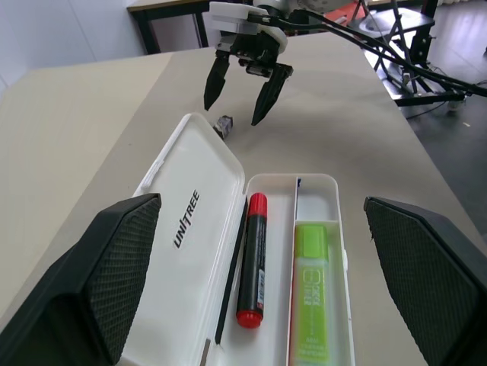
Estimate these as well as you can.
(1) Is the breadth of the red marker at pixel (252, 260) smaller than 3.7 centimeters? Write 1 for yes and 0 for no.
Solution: 1
